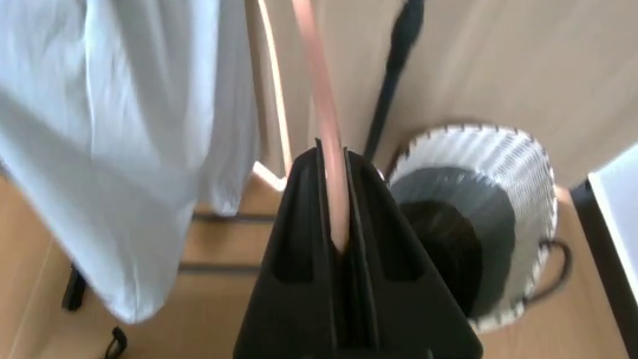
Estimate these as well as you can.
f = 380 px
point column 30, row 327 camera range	97 cm
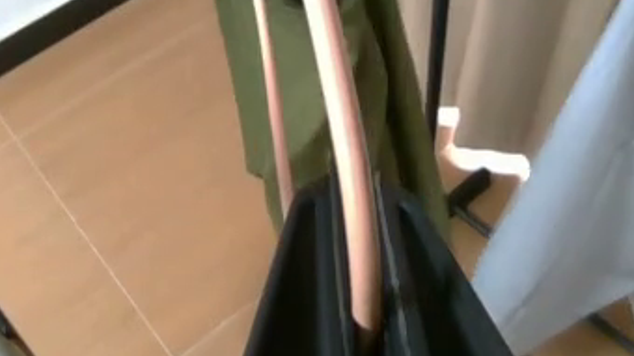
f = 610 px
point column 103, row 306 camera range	123 cm
